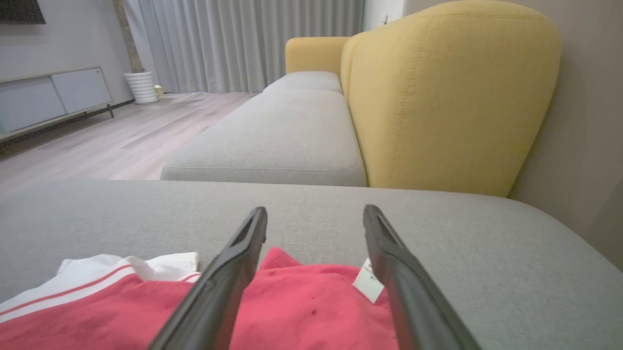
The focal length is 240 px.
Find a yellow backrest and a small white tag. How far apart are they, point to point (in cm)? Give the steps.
Yellow backrest: at (455, 67), depth ≈ 41.3 cm
Small white tag: at (366, 283), depth ≈ 20.9 cm
Gap across the image ≈ 36.5 cm
Depth gap = 41.3 − 20.9 = 20.4 cm
Straight-line distance = √(gap across the image² + depth gap²) = √(36.5² + 20.4²) = 41.8 cm
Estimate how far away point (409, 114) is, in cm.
47.1
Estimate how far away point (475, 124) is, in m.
0.453
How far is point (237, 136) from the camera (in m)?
0.711
